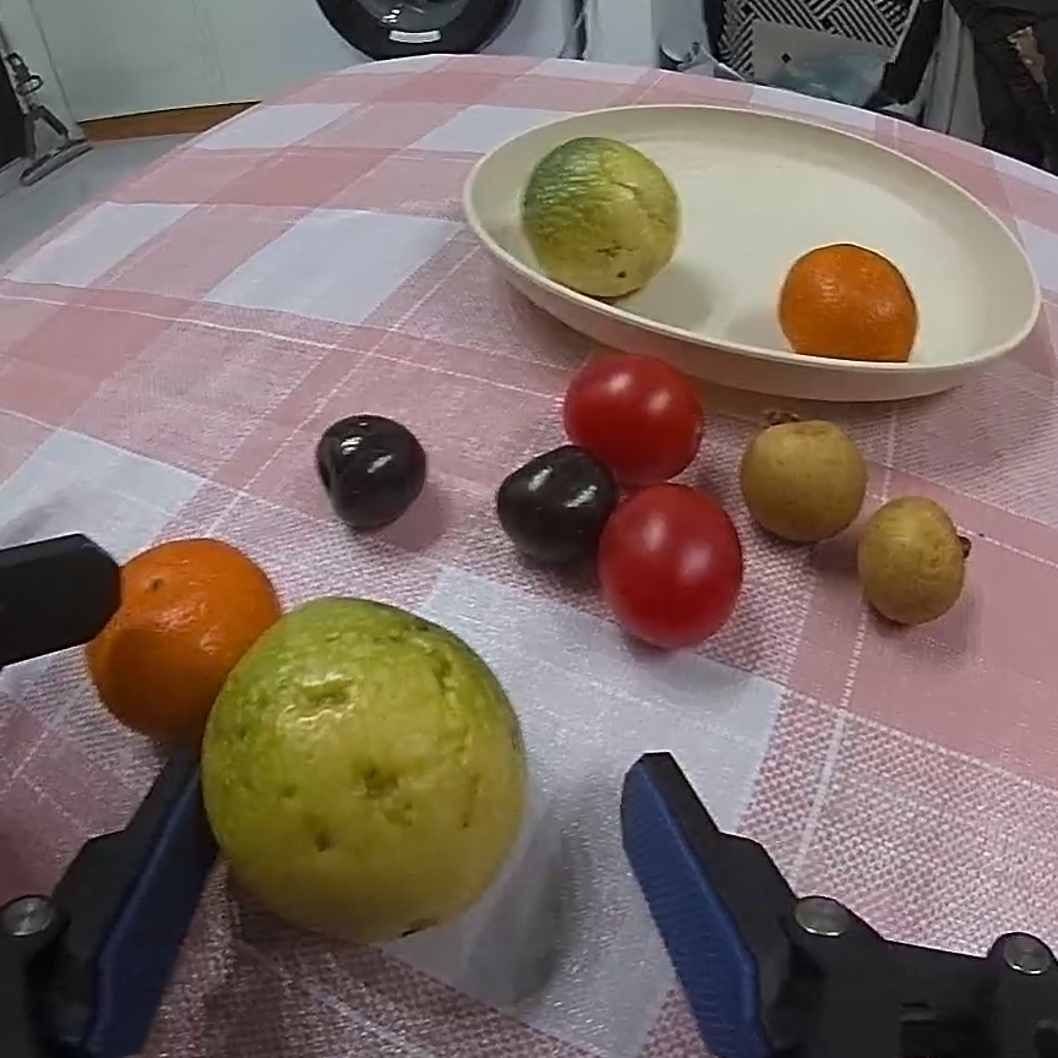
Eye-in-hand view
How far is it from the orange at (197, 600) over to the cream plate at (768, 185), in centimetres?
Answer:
I get 26.2 cm.
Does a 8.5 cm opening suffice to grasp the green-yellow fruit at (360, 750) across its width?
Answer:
Yes.
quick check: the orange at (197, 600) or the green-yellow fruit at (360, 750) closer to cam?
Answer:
The green-yellow fruit is nearer the lens.
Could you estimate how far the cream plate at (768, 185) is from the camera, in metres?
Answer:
The camera is 0.241 m from the cream plate at (768, 185).
